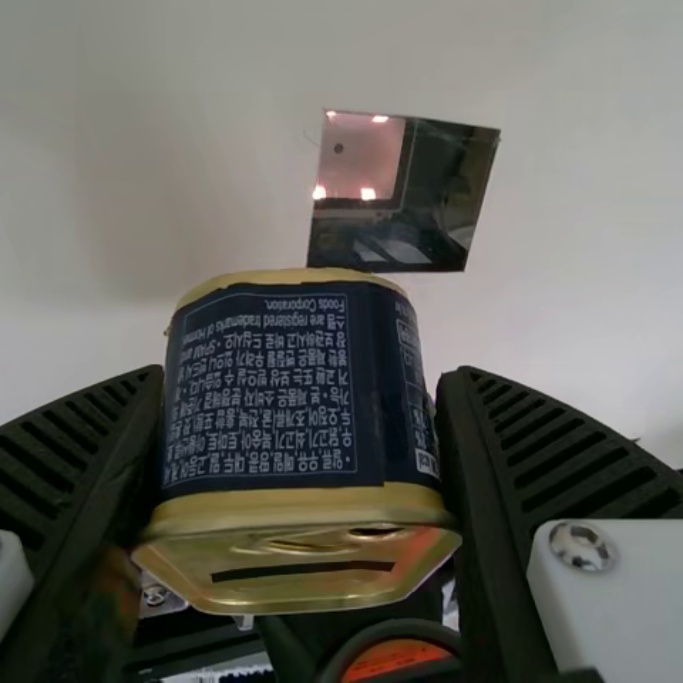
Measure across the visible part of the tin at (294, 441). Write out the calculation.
Real size ≈ 4.9 cm
Endpoints: (163, 449), (434, 433)
Apparent size = √((434 − 163)² + (449 − 433)²) = 271 px
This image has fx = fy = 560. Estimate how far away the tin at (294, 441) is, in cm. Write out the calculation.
Distance from the camera = focal length × real size / apparent size = 560 × 4.9 / 271 = 10.1 cm
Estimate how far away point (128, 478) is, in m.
0.089
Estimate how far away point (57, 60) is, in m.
0.149
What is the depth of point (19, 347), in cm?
18.7
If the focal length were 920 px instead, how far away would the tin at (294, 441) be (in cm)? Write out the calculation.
Distance from the camera = focal length × real size / apparent size = 920 × 4.9 / 271 = 16.6 cm
